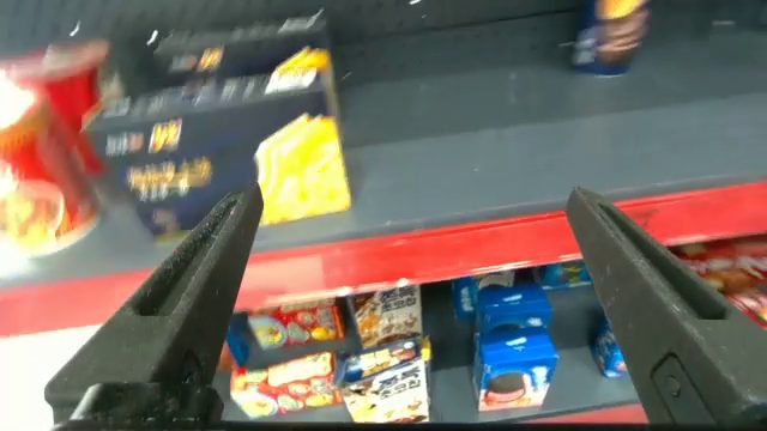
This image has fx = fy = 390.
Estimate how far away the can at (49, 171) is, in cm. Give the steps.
True span ≈ 12.2 cm
Edge pixels: (49, 104), (49, 253)
Span in pixels = 253 - 104 = 149 px
Distance = focal length × true span / span in pixels = 390 × 12.2 / 149 = 31.9 cm
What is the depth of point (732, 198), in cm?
30.2
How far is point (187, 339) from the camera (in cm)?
7.7
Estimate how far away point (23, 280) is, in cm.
30.7
